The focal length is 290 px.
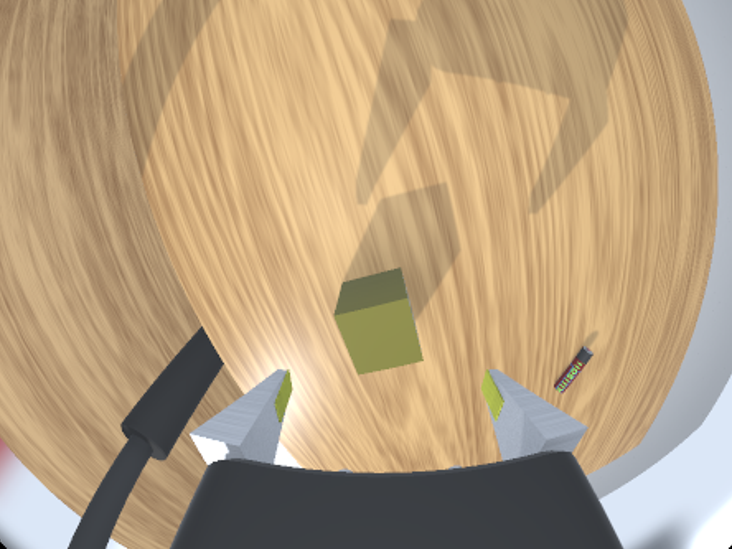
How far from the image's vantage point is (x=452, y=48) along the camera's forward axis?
13.4 cm

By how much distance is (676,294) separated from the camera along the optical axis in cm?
19.5

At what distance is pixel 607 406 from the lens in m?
0.260

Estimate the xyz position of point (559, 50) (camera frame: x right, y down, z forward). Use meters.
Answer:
(0.137, -0.156, 0.125)

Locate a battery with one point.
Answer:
(572, 370)

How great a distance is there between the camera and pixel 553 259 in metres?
0.186

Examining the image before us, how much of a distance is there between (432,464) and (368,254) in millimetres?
272

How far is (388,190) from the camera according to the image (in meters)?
0.172

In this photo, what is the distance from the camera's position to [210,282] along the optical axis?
0.202 meters

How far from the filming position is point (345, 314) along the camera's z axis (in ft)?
0.510

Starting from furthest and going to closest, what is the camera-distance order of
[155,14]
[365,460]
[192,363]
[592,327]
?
1. [192,363]
2. [365,460]
3. [592,327]
4. [155,14]

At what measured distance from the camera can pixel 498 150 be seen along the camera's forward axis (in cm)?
15.9

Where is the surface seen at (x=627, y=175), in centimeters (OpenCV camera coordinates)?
(21.3, -7.7, 15.5)

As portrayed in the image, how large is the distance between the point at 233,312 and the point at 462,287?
0.575 ft

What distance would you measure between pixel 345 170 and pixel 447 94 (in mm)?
81

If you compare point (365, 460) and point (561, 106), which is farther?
point (365, 460)

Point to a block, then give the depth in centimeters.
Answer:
[378, 322], 15.7 centimeters

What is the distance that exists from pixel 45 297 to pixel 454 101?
0.591 m

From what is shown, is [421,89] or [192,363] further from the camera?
[192,363]
